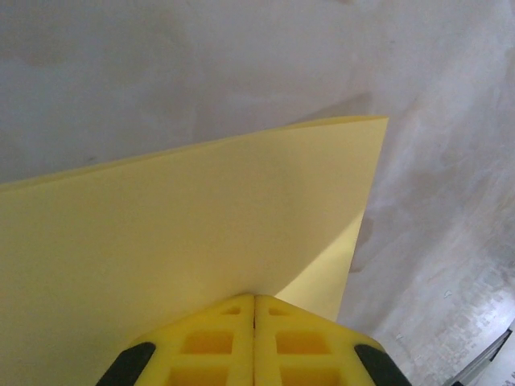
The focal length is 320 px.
For the tool to point directly at the paper at pixel (186,225), does it move up or down in the camera picture?
Up.
What left-right shift would put the TCP in line with the paper at pixel (186,225)?
From here, 1.5 centimetres to the left.
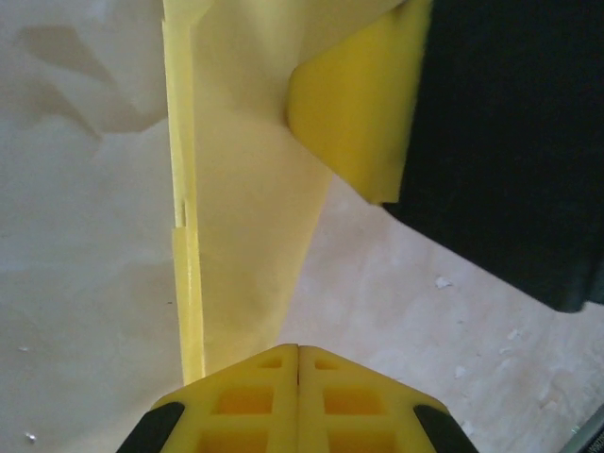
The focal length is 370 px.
For the tool to point directly at the paper at pixel (236,216), does it move up or down in the camera picture?
Up.
What left-right shift would put the TCP in line with the paper at pixel (236,216)?
From here, 1.6 centimetres to the left.
